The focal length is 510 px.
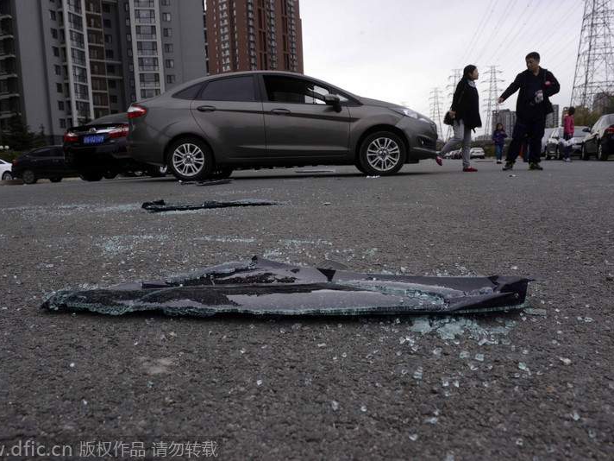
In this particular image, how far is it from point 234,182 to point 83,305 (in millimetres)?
6608

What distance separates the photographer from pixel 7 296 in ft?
6.41

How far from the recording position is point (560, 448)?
0.94 m

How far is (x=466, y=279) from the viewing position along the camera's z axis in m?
1.83

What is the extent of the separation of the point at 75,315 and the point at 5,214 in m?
3.79

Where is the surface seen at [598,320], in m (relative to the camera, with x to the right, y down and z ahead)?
(0.88, 0.27, 1.57)

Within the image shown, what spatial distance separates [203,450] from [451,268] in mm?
1534

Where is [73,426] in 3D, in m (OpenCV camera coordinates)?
(-0.48, 0.40, 1.04)

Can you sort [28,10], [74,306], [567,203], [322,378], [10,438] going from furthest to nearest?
[28,10]
[567,203]
[74,306]
[322,378]
[10,438]

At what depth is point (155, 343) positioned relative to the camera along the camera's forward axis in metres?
1.46

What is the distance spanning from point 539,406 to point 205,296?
41.5 inches

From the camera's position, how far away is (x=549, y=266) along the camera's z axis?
2.25 m

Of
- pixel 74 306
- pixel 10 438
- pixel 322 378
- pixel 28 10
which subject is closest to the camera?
pixel 10 438

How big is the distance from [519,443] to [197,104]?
790cm

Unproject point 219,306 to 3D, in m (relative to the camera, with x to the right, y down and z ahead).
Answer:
(-0.28, 0.24, 1.65)

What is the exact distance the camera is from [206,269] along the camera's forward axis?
210 cm

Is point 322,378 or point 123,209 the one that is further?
point 123,209

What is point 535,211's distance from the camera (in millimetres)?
3919

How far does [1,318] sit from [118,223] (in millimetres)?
2251

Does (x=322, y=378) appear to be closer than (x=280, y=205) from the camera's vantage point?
Yes

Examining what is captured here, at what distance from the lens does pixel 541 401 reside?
1102 mm

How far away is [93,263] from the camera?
2479 mm

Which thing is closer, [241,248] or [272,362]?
[272,362]
